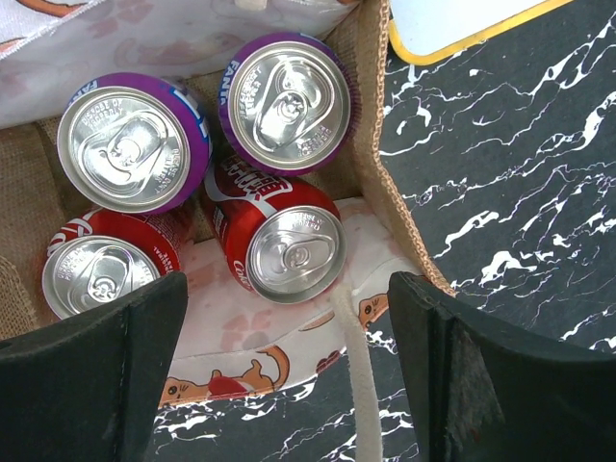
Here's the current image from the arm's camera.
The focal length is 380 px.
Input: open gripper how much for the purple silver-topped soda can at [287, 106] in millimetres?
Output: Width-wise, the purple silver-topped soda can at [287, 106] comes in at 59 mm.
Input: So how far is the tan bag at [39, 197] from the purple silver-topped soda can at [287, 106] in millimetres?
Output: A straight line from the tan bag at [39, 197] to the purple silver-topped soda can at [287, 106] would be 150 mm long.
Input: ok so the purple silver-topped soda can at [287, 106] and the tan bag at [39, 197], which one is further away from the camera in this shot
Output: In this photo, of the purple silver-topped soda can at [287, 106] and the tan bag at [39, 197], the more distant one is the tan bag.
